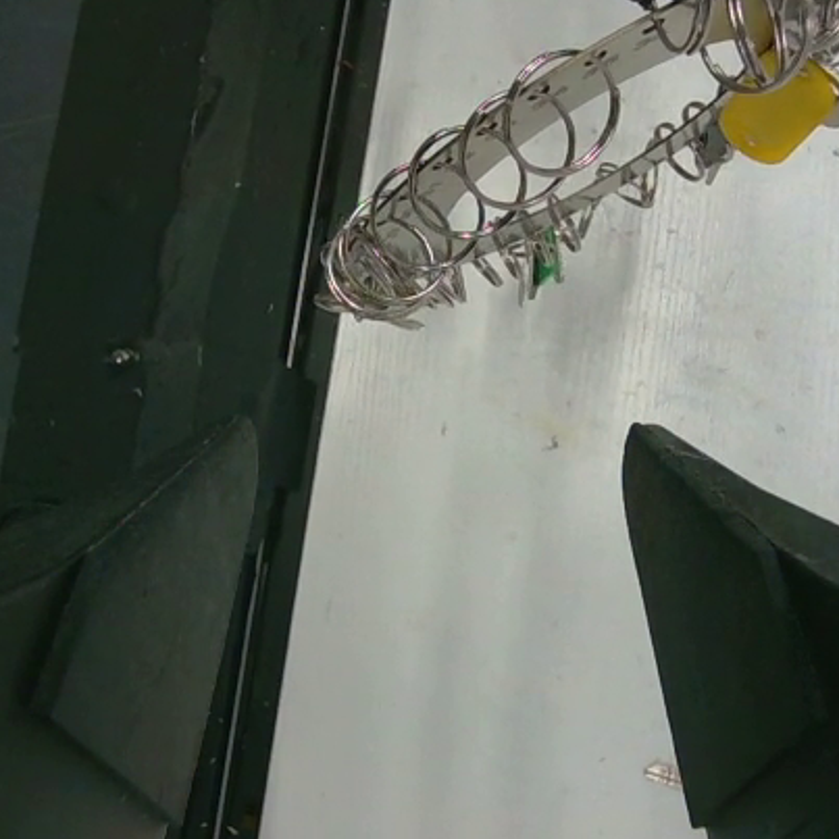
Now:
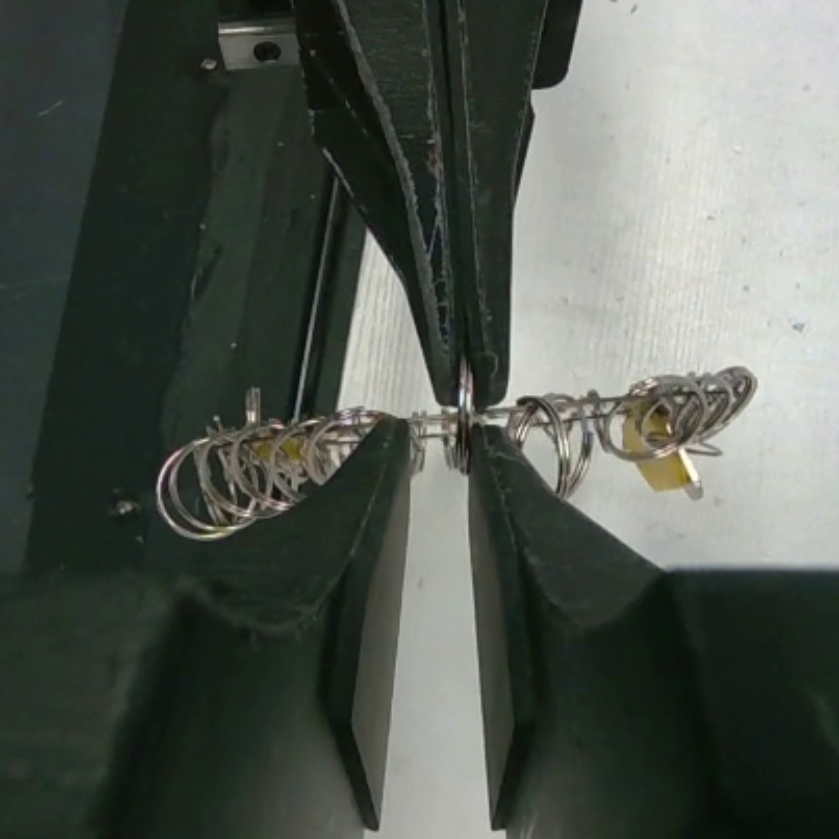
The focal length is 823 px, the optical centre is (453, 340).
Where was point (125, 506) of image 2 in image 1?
[122, 355]
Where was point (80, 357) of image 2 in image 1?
[69, 200]
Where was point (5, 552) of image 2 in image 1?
out of view
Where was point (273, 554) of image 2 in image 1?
on the gripper
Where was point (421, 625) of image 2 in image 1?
[446, 472]
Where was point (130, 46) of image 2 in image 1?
out of view
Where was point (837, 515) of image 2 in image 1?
out of view
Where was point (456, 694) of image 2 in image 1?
[485, 543]
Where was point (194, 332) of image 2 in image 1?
[195, 171]
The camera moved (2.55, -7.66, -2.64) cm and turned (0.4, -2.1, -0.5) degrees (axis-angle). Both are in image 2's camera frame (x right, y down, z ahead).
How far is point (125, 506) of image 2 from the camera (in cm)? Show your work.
Match in image 1: (122, 355)
Lens distortion: small
Corrected for the turn = (122, 355) rotated by (-0.4, 2.1, 0.5) degrees = (156, 358)
Disparity in y = 358 − 506 = -148 px
Pixels from centre = 358 − 340 = 18 px
Depth = (focal length × move down − pixels from centre × move ahead) / disparity = (823 × (-7.66) − 18 × (-2.64)) / (-148) = (-6304.18 − (-47.52)) / (-148) = -6256.66 / (-148) = 42.3 cm
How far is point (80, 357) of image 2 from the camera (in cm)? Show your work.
Match in image 1: (69, 200)
Lens distortion: small
Corrected for the turn = (69, 200) rotated by (-0.4, 2.1, 0.5) degrees = (107, 205)
Disparity in y = 205 − 357 = -152 px
Pixels from centre = 205 − 340 = -135 px
Depth = (focal length × move down − pixels from centre × move ahead) / disparity = (823 × (-7.66) − (-135) × (-2.64)) / (-152) = (-6304.18 − 356.4) / (-152) = -6660.58 / (-152) = 43.8 cm
